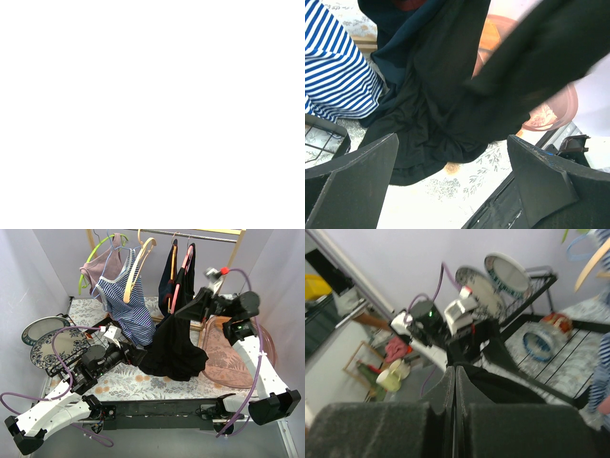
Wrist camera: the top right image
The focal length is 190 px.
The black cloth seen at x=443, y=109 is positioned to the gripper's left.
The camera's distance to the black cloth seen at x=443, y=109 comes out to 402 millimeters.
